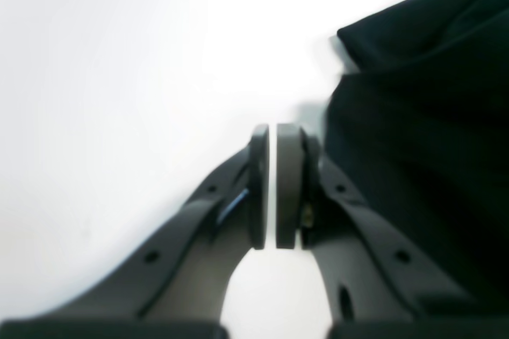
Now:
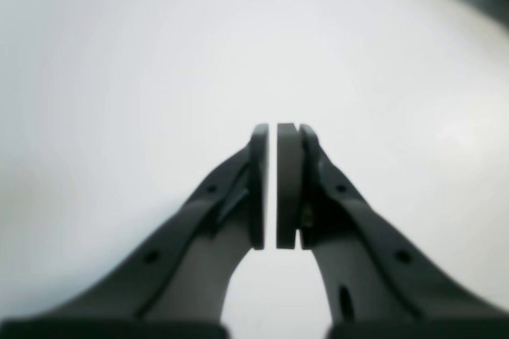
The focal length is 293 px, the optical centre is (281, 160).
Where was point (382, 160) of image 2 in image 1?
out of view
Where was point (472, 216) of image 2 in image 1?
out of view
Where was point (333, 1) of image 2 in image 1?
hidden
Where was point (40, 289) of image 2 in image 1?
out of view
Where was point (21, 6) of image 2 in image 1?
out of view
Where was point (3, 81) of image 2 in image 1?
out of view
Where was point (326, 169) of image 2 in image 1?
on the gripper
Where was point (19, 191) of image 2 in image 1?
out of view
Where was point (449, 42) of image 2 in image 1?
[279, 303]
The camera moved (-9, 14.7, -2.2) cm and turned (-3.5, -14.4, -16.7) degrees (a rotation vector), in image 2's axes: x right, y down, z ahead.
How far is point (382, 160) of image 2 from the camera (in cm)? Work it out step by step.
Match in image 1: out of view, so can't triangulate
Depth ~ 18.3 cm
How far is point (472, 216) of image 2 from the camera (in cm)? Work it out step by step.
Match in image 1: out of view, so can't triangulate
Depth ~ 17.1 cm
